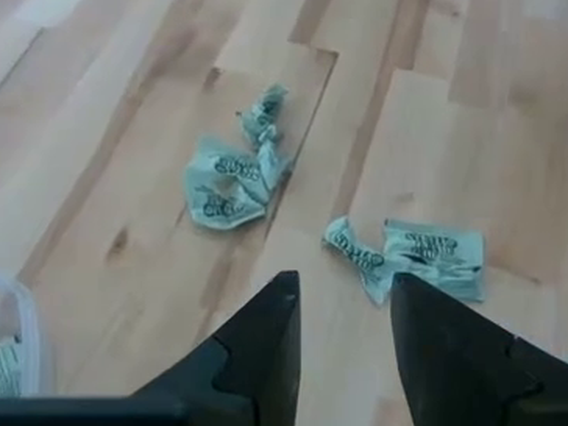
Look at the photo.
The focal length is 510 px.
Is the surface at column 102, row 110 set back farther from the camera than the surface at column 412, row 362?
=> Yes.
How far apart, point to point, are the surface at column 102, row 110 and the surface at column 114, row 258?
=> Approximately 11.8cm.
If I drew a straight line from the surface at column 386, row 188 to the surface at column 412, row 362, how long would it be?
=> ~24.5cm
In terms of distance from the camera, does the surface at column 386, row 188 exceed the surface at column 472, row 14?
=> No.
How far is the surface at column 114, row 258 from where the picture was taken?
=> I'd say 30.6cm.
